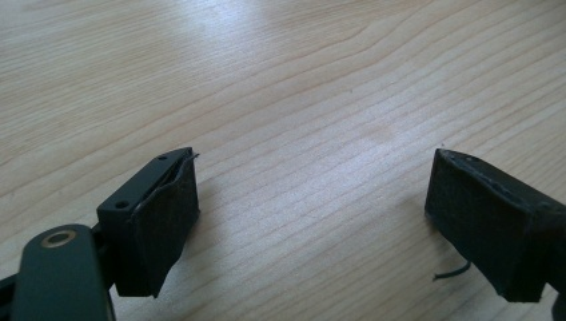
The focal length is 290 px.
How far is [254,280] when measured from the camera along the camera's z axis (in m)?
0.099

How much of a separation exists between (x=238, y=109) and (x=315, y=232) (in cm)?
6.2

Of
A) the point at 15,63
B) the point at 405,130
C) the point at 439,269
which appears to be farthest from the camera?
the point at 15,63

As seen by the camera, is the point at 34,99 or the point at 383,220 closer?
the point at 383,220

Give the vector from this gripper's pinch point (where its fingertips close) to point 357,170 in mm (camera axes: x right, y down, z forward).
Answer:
(20, -4, 2)

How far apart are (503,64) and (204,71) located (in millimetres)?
140

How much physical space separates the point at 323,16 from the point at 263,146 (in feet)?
0.263

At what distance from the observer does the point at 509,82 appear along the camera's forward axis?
0.129 meters

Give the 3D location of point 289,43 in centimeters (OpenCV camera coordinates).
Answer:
(0.3, -5.8, 14.2)

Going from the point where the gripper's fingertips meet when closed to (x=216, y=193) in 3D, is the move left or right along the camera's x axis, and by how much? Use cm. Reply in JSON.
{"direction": "left", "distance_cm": 3.5}

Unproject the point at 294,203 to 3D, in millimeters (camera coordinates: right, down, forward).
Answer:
(4, 16, 110)

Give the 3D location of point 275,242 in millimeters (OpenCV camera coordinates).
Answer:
(-3, 30, 105)

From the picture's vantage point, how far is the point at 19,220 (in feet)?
0.358

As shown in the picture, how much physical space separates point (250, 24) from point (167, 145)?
0.076m

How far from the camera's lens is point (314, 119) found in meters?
0.125

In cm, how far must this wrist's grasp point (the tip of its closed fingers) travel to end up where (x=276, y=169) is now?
1.3

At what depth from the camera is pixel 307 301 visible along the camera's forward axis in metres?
0.096

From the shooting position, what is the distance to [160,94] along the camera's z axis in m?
0.132

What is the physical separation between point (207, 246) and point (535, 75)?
160 millimetres

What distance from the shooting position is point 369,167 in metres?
0.115

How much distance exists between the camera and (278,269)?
101 mm

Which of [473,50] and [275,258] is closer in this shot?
[275,258]

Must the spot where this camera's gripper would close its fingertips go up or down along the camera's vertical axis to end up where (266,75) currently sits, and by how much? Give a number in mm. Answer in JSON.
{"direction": "up", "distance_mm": 47}

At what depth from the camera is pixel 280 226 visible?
0.107 m

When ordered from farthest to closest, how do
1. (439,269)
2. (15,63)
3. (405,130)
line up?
(15,63)
(405,130)
(439,269)

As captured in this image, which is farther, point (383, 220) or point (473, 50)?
point (473, 50)

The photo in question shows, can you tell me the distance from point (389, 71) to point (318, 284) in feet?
0.321
